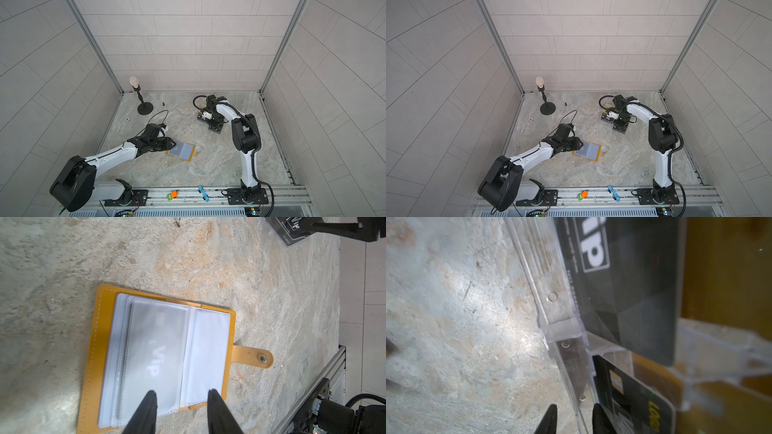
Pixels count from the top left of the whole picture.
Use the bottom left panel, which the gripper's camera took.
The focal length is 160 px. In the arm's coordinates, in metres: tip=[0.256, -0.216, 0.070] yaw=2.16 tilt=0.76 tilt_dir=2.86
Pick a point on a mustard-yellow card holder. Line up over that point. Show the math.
Mustard-yellow card holder: at (97, 352)
Spot straight below the gripper: (145, 365)
Error right in the picture ≈ -0.037 m
Error up in the picture ≈ 0.017 m
Picture right, in the arm's axes = (cos(yaw), sin(yaw)) = (cos(2.16), sin(2.16)) = (-0.556, 0.831)
Picture up, in the arm's axes = (-sin(yaw), cos(yaw)) = (-0.831, -0.556)
Move = error right · picture right + error up · picture up = -0.037 · (-0.556, 0.831) + 0.017 · (-0.831, -0.556) = (0.006, -0.040) m
Goal = tip + move = (0.256, -0.216) + (0.006, -0.040) = (0.262, -0.256) m
Length of the move = √(0.006² + (-0.040)²) = 0.040 m
Lined up before the move (within 0.02 m)? 0.040 ≥ 0.02, so no
